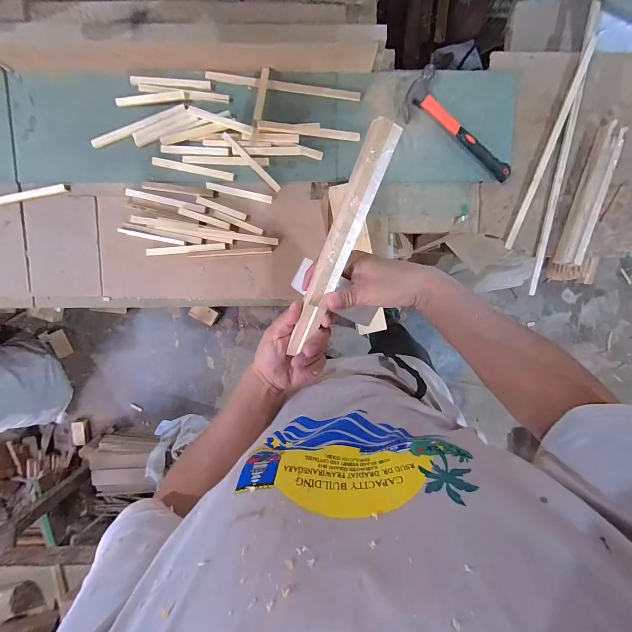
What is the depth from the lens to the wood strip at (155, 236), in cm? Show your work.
Edges: (117, 229), (185, 244)
True size across the line of sight ≈ 14.6 cm
Size in pixels = √((185 − 117)² + (244 − 229)²) = 70 px
Focal length ≈ 280 px
Depth = focal length × true size / size in pixels = 280 × 14.6 / 70 = 58.4 cm
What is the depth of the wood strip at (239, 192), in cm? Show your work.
Edges: (206, 185), (272, 200)
True size across the line of sight ≈ 14.3 cm
Size in pixels = √((272 − 206)² + (200 − 185)²) = 68 px
Depth = focal length × true size / size in pixels = 280 × 14.3 / 68 = 58.9 cm
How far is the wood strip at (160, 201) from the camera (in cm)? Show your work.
Edges: (125, 192), (205, 209)
True size across the line of sight ≈ 17.1 cm
Size in pixels = √((205 − 125)² + (209 − 192)²) = 82 px
Depth = focal length × true size / size in pixels = 280 × 17.1 / 82 = 58.4 cm
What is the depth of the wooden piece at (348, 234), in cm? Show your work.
Edges: (390, 119), (294, 356)
True size across the line of sight ≈ 29.0 cm
Size in pixels = √((390 − 294)² + (356 − 119)²) = 256 px
Depth = focal length × true size / size in pixels = 280 × 29.0 / 256 = 31.7 cm
